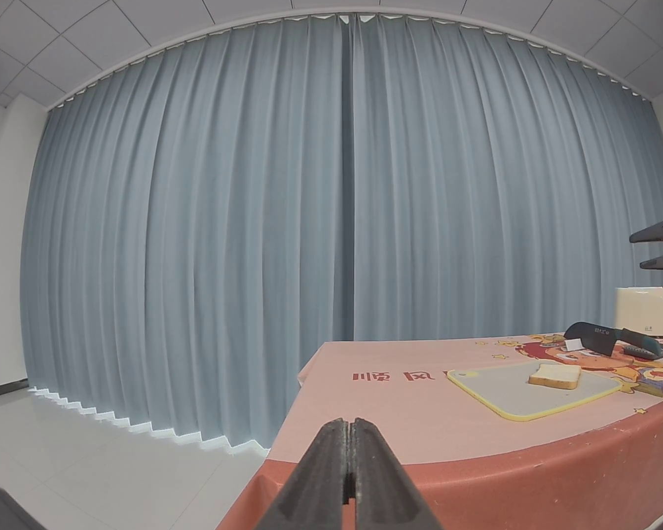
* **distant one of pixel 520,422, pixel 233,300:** Pixel 233,300.
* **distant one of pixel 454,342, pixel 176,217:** Pixel 176,217.
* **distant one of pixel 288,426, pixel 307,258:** Pixel 307,258.
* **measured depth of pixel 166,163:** 4.4 ft.
